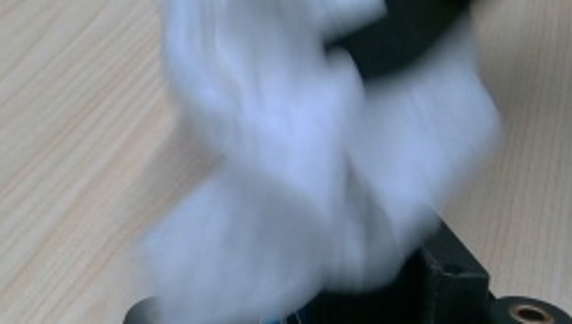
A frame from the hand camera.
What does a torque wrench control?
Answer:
How tightly a bolt or nut is turned.
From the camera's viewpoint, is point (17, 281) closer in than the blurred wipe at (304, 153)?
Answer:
No
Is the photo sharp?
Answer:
No, the white item in the middle is heavily blurred, and the rest is fairly soft.
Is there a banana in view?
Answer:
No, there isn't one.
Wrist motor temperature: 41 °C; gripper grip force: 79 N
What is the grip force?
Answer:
79 N
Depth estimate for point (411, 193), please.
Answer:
Estimated at 72 millimeters.
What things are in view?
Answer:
A blurry white cloth-like item, black parts, and a light wood-grain surface.
